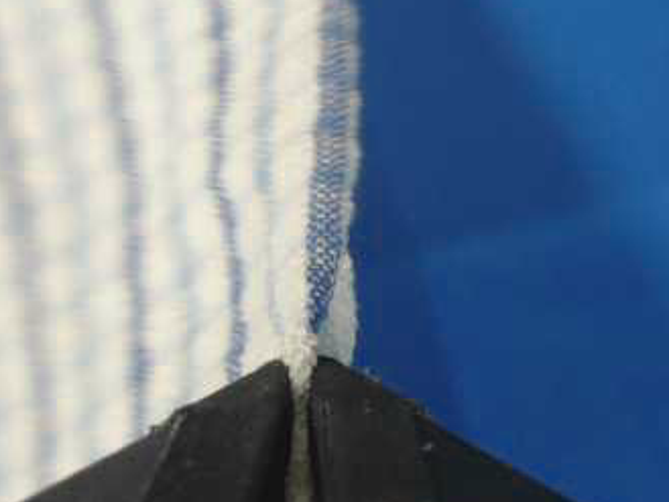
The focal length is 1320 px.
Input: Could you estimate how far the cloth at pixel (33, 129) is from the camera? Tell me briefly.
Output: 24.3 centimeters, roughly.
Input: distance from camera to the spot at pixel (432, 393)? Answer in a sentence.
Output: It's about 23.1 centimeters away.
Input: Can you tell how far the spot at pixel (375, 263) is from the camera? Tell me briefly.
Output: Close to 24.1 centimeters.
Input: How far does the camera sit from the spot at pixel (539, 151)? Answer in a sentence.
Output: Its depth is about 24.5 centimeters.
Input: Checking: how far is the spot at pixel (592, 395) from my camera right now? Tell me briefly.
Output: Close to 22.6 centimeters.
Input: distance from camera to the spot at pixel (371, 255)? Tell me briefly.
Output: 24.2 centimeters or so.
